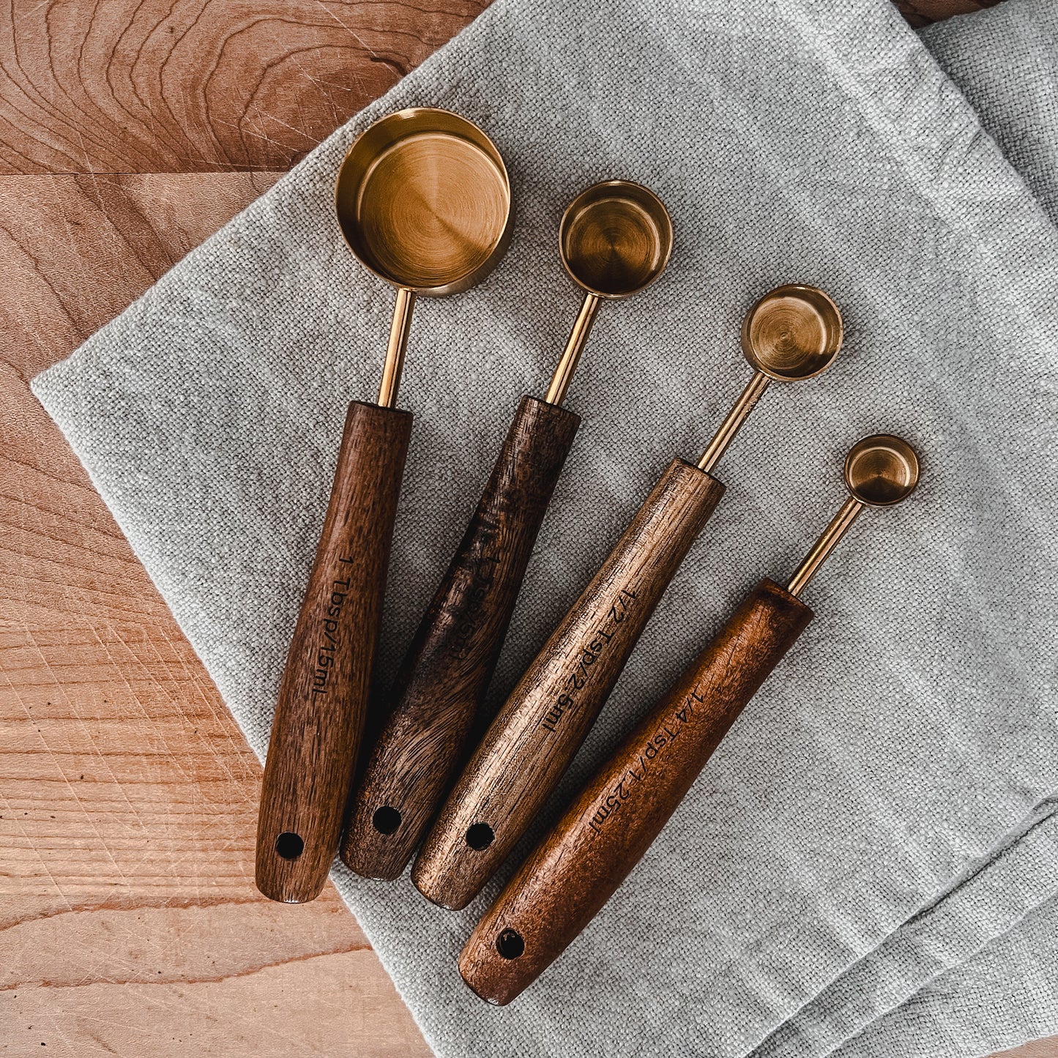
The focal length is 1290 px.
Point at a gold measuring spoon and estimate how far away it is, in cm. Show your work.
Location: (326, 679)
Opposite edges: (288, 901), (440, 114)
Size in pixels = √((440 − 288)² + (901 − 114)²) = 802 px
True size ≈ 17.3 cm
Depth = focal length × true size / size in pixels = 1290 × 17.3 / 802 = 27.8 cm
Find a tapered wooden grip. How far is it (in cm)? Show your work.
Location: (329, 660)
Opposite edges: (287, 901), (380, 411)
Size in pixels = √((380 − 287)² + (901 − 411)²) = 499 px
True size ≈ 10.7 cm
Depth = focal length × true size / size in pixels = 1290 × 10.7 / 499 = 27.7 cm
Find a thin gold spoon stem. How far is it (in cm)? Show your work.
Location: (396, 347)
Opposite edges: (385, 406), (406, 289)
Size in pixels = √((406 − 385)² + (406 − 289)²) = 119 px
True size ≈ 2.6 cm
Depth = focal length × true size / size in pixels = 1290 × 2.6 / 119 = 28.2 cm
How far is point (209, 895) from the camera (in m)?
0.329
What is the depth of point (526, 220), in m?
0.305
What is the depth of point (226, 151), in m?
0.318
